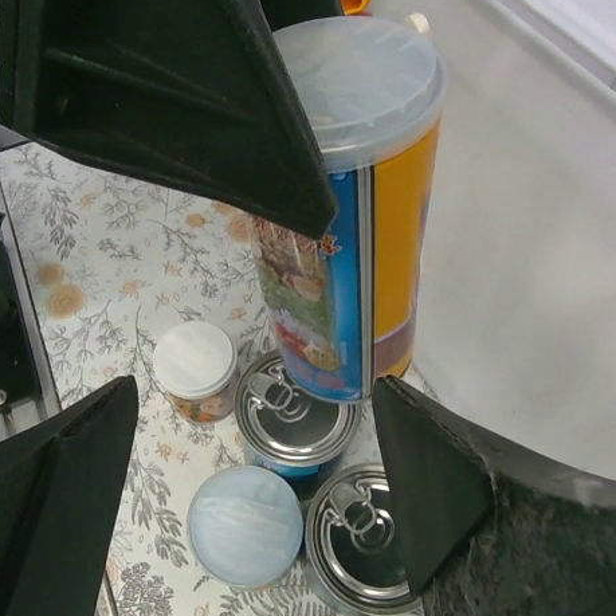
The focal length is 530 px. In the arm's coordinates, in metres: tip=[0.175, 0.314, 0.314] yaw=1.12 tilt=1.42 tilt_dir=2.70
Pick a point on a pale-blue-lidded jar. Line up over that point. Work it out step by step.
Pale-blue-lidded jar: at (243, 525)
Where the gripper would land: (274, 526)
Gap right in the image ≈ -0.019 m
Gap up in the image ≈ 0.001 m
Image right, in the arm's axes = (cos(yaw), sin(yaw)) = (cos(1.12), sin(1.12)) = (0.436, 0.900)
Image up, in the arm's axes = (-sin(yaw), cos(yaw)) = (-0.900, 0.436)
Move = gap right × image right + gap up × image up = -0.019 × (0.436, 0.900) + 0.001 × (-0.900, 0.436) = (-0.009, -0.017) m
New position = tip + move = (0.175, 0.314) + (-0.009, -0.017) = (0.166, 0.297) m
Length of the move = √((-0.009)² + (-0.017)²) = 0.019 m
Lined up to begin with (within 0.02 m)? 0.019 < 0.02, so yes
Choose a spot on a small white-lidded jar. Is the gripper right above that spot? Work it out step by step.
Small white-lidded jar: at (196, 369)
Where the gripper would land: (274, 526)
Gap right in the image ≈ -0.058 m
Gap up in the image ≈ 0.117 m
Image right, in the arm's axes = (cos(yaw), sin(yaw)) = (cos(1.12), sin(1.12)) = (0.436, 0.900)
Image up, in the arm's axes = (-sin(yaw), cos(yaw)) = (-0.900, 0.436)
Move = gap right × image right + gap up × image up = -0.058 × (0.436, 0.900) + 0.117 × (-0.900, 0.436) = (-0.131, -0.001) m
New position = tip + move = (0.175, 0.314) + (-0.131, -0.001) = (0.044, 0.313) m
Length of the move = √((-0.131)² + (-0.001)²) = 0.131 m
Lined up (within 0.02 m)? 0.131 ≥ 0.02, so no
